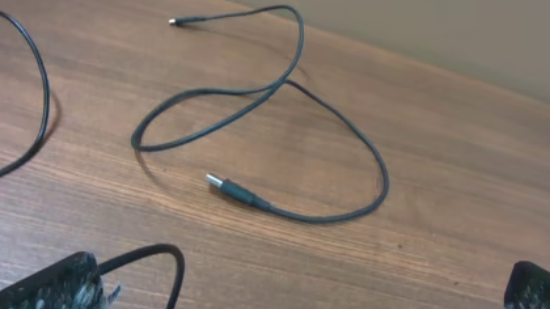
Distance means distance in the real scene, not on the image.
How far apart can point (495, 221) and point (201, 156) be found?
0.852 feet

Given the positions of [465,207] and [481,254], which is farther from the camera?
[465,207]

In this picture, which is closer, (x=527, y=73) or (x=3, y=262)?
(x=3, y=262)

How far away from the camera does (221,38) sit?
494mm

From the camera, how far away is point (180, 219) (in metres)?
0.289

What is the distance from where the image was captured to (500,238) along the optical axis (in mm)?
348

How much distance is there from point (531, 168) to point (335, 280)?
300 mm

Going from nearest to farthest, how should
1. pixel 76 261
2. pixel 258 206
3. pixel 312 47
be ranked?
pixel 76 261 < pixel 258 206 < pixel 312 47

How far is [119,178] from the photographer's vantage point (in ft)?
0.996

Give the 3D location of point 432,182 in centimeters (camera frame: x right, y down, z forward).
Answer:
(14.7, 2.6, 38.5)

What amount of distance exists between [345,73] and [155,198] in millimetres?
292

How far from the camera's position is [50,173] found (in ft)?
0.961

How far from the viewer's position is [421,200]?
0.360 metres

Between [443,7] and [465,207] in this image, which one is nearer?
[465,207]

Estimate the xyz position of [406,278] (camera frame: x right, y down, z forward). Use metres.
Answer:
(0.092, 0.086, 0.295)

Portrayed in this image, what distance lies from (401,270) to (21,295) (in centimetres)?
26.6

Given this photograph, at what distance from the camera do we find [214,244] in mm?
281

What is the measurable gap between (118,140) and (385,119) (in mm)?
265

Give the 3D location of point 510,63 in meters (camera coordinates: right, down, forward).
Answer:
(0.344, -0.133, 0.586)

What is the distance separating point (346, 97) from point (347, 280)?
233mm

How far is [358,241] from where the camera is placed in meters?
0.311

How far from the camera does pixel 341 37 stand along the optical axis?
1.905ft

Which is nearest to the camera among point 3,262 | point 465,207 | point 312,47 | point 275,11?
point 3,262
